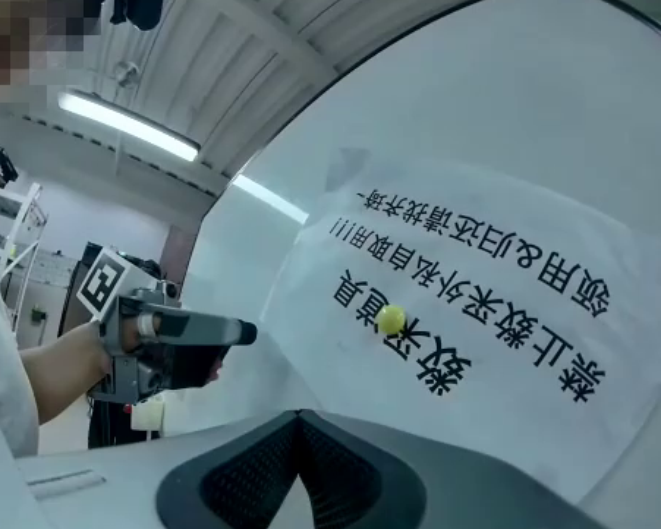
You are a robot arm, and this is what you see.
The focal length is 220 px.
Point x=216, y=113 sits 54.0 inches from the camera.
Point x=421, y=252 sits 5.6 inches from the camera.
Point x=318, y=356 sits 6.5 inches from the camera.
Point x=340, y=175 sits 9.2 inches from the camera.
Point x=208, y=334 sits 6.7 inches from the camera.
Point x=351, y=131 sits 9.9 inches from the camera.
